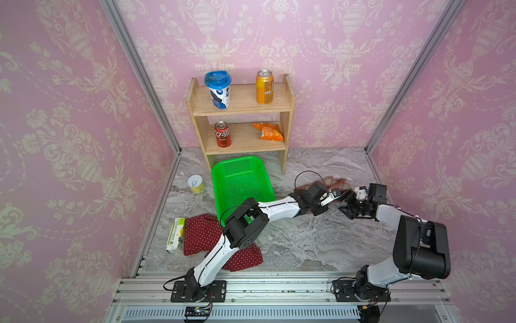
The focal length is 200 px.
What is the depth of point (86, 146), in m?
0.633
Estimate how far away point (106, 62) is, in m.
0.719
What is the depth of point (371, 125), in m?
1.135
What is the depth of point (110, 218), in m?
0.733
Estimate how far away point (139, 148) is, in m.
0.898
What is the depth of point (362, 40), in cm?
80.0
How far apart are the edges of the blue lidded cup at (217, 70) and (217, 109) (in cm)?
13.3
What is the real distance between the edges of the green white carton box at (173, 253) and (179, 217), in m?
0.150
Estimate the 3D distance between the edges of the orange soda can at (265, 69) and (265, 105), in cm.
12.5
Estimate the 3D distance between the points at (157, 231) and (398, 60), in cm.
130.6
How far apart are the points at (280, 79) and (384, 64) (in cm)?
45.4
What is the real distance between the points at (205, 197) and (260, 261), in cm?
42.1
